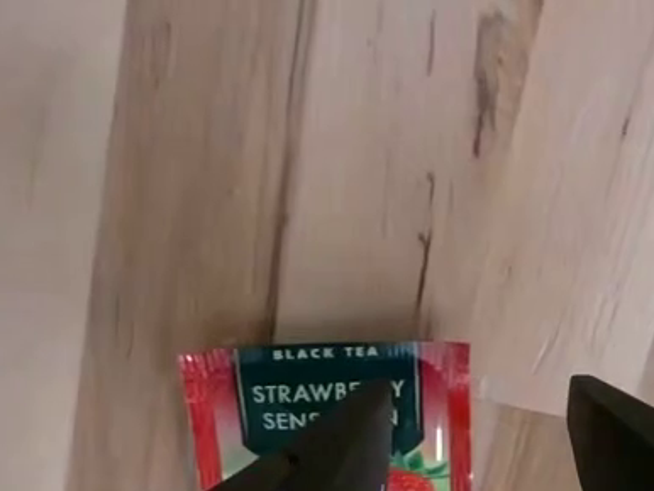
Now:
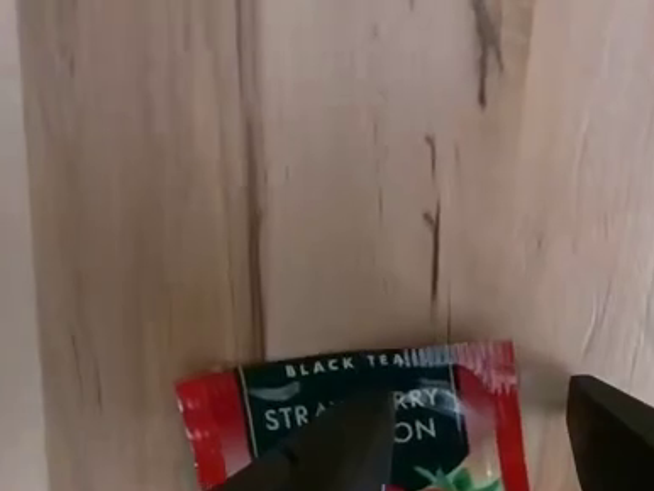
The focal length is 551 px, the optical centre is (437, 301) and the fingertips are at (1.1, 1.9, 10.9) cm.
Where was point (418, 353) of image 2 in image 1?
[392, 348]
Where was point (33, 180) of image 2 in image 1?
[109, 167]
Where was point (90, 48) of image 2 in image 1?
[175, 68]
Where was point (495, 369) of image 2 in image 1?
[453, 368]
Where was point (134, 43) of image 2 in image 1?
[210, 68]
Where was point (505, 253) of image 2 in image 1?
[480, 275]
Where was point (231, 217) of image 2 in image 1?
[262, 216]
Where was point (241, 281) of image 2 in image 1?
[263, 269]
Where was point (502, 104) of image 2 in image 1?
[491, 157]
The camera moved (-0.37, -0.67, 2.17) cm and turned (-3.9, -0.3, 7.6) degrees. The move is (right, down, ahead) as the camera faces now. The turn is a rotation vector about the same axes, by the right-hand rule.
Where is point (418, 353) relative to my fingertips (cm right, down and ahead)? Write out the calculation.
In image 1: (392, 348)
Lens distortion: small
Without the rotation = (392, 348) rotated by (3.9, 0.3, -7.6) degrees = (399, 316)
Disparity in y = 316 - 353 = -37 px
Pixels from centre = 316 - 301 = 15 px
Depth = (focal length * move down - pixels from centre * move ahead) / disparity = (551 * (-0.67) - 15 * 2.17) / (-37) = (-369.17 - 32.55) / (-37) = -401.72 / (-37) = 10.9 cm
Right of the camera = (x - centre x) * depth / focal length = (418 - 437) * 10.9 / 551 = -0.4 cm
Down from the camera = (y - centre y) * depth / focal length = (353 - 301) * 10.9 / 551 = 1.0 cm
Offset = (right, down, depth) - fingertips = (-0.4, 1.0, 10.9) - (1.1, 1.9, 10.9) = (-1.5, -0.9, 0.0) cm
Between the fingers? yes
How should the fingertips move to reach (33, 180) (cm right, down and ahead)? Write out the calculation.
In image 1: (109, 167)
Lens distortion: small
Without the rotation = (109, 167) rotated by (3.9, 0.3, -7.6) degrees = (90, 173)
Disparity in x = 90 - 33 = 57 px
Pixels from centre = 90 - 437 = -347 px
Depth = (focal length * move right - pixels from centre * move ahead) / disparity = (551 * (-0.37) - (-347) * 2.17) / 57 = (-203.87 - (-752.99)) / 57 = 549.12 / 57 = 9.6 cm
Right of the camera = (x - centre x) * depth / focal length = (33 - 437) * 9.6 / 551 = -7.0 cm
Down from the camera = (y - centre y) * depth / focal length = (180 - 301) * 9.6 / 551 = -2.1 cm
Offset = (right, down, depth) - fingertips = (-7.0, -2.1, 9.6) - (1.1, 1.9, 10.9) = (-8.1, -4.0, -1.3) cm
Between the fingers? no
